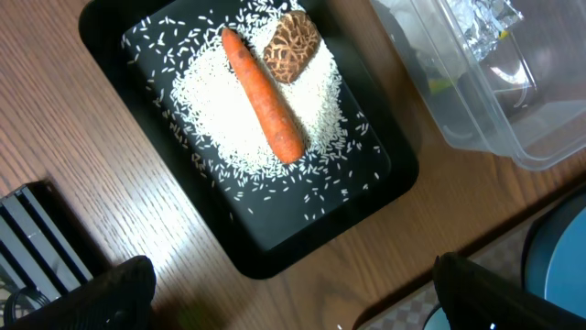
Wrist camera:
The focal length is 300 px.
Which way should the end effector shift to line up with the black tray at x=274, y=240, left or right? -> left
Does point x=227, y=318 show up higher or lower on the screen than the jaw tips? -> Lower.
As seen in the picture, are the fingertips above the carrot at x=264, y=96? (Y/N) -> N.
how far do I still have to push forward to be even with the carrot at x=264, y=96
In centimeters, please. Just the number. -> 19.3
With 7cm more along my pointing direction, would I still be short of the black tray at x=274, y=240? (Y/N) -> Y.
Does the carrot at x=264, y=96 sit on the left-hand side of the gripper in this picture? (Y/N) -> Y.
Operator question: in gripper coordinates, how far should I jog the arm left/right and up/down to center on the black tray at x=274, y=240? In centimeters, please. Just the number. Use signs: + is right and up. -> (-2.1, -12.7)
